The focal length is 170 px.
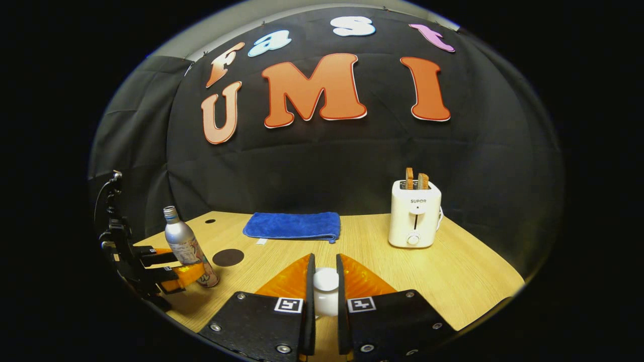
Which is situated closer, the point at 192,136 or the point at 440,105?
the point at 440,105

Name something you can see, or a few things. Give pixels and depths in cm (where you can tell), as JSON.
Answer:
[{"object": "white toaster", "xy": [415, 213], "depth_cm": 31.3}, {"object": "lid", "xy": [326, 284], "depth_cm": 10.0}, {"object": "folded blue cloth", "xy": [292, 224], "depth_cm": 53.8}, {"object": "dark round coaster", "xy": [228, 257], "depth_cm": 34.5}, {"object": "wooden table", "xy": [453, 271]}, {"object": "bottle", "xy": [184, 245]}]

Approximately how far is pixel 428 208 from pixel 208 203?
1003 mm

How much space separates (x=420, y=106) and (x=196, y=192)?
46.56 inches

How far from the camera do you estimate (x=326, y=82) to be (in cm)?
45.8

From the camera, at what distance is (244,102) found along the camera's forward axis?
1.785ft

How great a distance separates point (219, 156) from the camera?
0.639 m

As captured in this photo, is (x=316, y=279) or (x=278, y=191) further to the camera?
(x=278, y=191)

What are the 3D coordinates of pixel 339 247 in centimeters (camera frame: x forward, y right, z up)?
(41.2, 4.6, -19.4)

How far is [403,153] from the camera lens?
1.622 ft

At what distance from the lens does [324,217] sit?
579 millimetres

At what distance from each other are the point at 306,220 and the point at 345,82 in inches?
22.78

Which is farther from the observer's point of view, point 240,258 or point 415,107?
point 415,107

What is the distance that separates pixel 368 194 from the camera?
0.573 m

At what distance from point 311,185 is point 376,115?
0.370 meters

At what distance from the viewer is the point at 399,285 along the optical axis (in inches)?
8.86

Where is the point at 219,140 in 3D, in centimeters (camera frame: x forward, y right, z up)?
(61.8, -49.0, 24.5)

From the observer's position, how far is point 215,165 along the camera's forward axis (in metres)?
0.660
